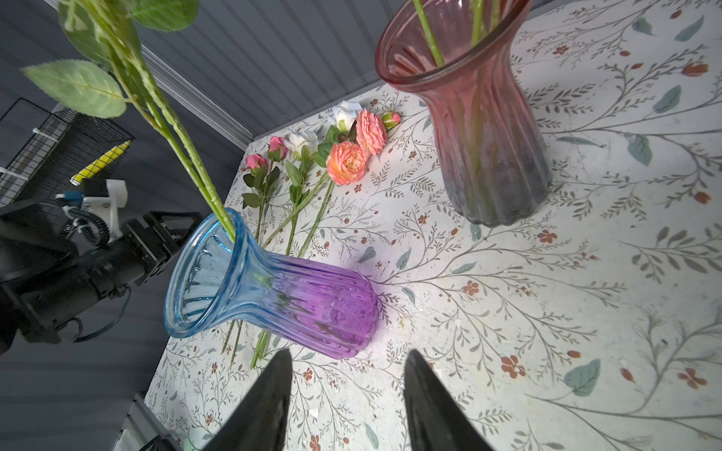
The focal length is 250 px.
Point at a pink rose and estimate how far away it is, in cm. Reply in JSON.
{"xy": [347, 158], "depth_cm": 43.1}
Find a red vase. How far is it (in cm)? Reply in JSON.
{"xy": [490, 143], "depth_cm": 20.1}
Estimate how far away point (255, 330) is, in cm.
46.5
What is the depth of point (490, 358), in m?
0.249
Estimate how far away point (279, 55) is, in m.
0.589
